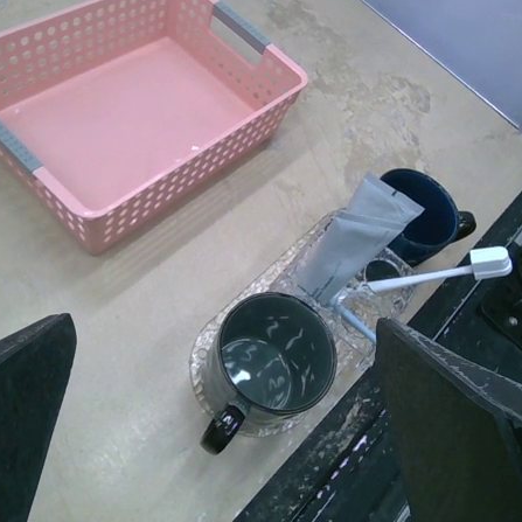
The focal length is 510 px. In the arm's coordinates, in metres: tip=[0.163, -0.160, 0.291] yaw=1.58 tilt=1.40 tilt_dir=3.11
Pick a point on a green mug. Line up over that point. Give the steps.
Green mug: at (273, 353)
Where the gripper would land: (146, 469)
Error right in the picture: about 0.098 m
Error up in the picture: about 0.095 m
Picture right, in the arm's axes = (cos(yaw), sin(yaw)) = (cos(1.58), sin(1.58)) = (-0.009, 1.000)
Picture up, in the arm's axes = (-sin(yaw), cos(yaw)) = (-1.000, -0.009)
Move = error right * picture right + error up * picture up = 0.098 * (-0.009, 1.000) + 0.095 * (-1.000, -0.009) = (-0.096, 0.097) m
New position = tip + move = (0.163, -0.160) + (-0.096, 0.097) = (0.067, -0.063) m
Length of the move = sqrt((-0.096)^2 + 0.097^2) = 0.136 m
Lined up before moving (within 0.02 m)? 0.136 >= 0.02, so no
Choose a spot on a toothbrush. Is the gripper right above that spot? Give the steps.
Toothbrush: at (436, 273)
Where the gripper would land: (146, 469)
Error right in the picture: about 0.211 m
Error up in the picture: about 0.142 m
Picture right, in the arm's axes = (cos(yaw), sin(yaw)) = (cos(1.58), sin(1.58)) = (-0.009, 1.000)
Picture up, in the arm's axes = (-sin(yaw), cos(yaw)) = (-1.000, -0.009)
Move = error right * picture right + error up * picture up = 0.211 * (-0.009, 1.000) + 0.142 * (-1.000, -0.009) = (-0.144, 0.210) m
New position = tip + move = (0.163, -0.160) + (-0.144, 0.210) = (0.019, 0.050) m
Length of the move = sqrt((-0.144)^2 + 0.210^2) = 0.255 m
Lined up (within 0.02 m)? 0.255 >= 0.02, so no
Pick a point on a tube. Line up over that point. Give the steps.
Tube: at (361, 242)
Where the gripper would land: (146, 469)
Error right in the picture: about 0.121 m
Error up in the picture: about 0.130 m
Picture right, in the arm's axes = (cos(yaw), sin(yaw)) = (cos(1.58), sin(1.58)) = (-0.009, 1.000)
Picture up, in the arm's axes = (-sin(yaw), cos(yaw)) = (-1.000, -0.009)
Move = error right * picture right + error up * picture up = 0.121 * (-0.009, 1.000) + 0.130 * (-1.000, -0.009) = (-0.131, 0.120) m
New position = tip + move = (0.163, -0.160) + (-0.131, 0.120) = (0.032, -0.040) m
Length of the move = sqrt((-0.131)^2 + 0.120^2) = 0.178 m
Lined up before moving (within 0.02 m)? 0.178 >= 0.02, so no
